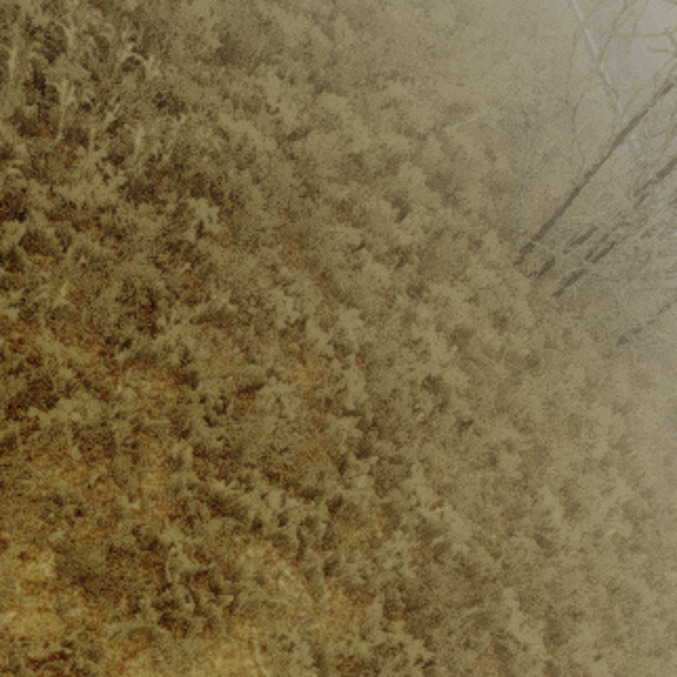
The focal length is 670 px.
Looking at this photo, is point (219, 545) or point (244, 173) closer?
point (219, 545)

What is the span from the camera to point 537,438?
8914mm

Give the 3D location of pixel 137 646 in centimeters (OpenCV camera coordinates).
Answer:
(-153, 237, 508)

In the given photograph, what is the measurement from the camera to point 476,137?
11977 millimetres

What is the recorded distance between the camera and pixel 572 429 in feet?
31.8

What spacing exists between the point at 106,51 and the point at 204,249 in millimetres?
2481

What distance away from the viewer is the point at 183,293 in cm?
736

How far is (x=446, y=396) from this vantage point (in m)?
8.27

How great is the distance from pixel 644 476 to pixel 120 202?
318 inches

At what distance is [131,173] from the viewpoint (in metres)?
7.58

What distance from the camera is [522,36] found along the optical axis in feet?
55.3

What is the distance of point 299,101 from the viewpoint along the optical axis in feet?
32.1

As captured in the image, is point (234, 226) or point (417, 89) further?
point (417, 89)

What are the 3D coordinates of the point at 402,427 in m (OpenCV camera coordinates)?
(0.73, 1.01, 7.35)

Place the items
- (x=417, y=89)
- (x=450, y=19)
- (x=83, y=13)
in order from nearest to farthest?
(x=83, y=13) < (x=417, y=89) < (x=450, y=19)

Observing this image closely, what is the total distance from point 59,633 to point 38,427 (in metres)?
1.67

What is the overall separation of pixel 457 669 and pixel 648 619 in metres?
3.21

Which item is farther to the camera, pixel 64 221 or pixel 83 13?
pixel 83 13

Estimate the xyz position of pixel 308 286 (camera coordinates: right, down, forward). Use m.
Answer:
(-0.30, -0.54, 8.15)

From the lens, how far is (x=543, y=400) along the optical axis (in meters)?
8.94

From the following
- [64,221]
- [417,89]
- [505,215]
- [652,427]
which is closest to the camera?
[64,221]

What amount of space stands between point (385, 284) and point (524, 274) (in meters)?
3.50

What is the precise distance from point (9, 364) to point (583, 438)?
712 cm
